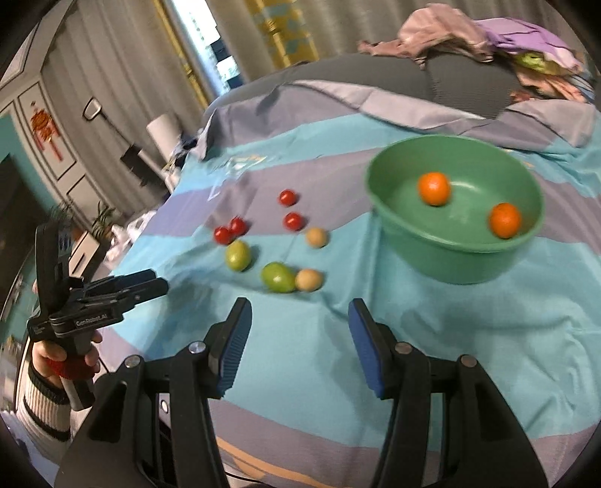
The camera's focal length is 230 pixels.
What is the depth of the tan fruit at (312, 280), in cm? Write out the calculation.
True size ≈ 3.0 cm
Opposite edges: (295, 280), (324, 280)
Size in the image = 324 - 295 = 29 px
Depth = focal length · true size / size in the image = 230 · 3.0 / 29 = 23.8 cm
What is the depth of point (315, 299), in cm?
21.1
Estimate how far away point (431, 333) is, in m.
0.166
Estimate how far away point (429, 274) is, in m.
0.197
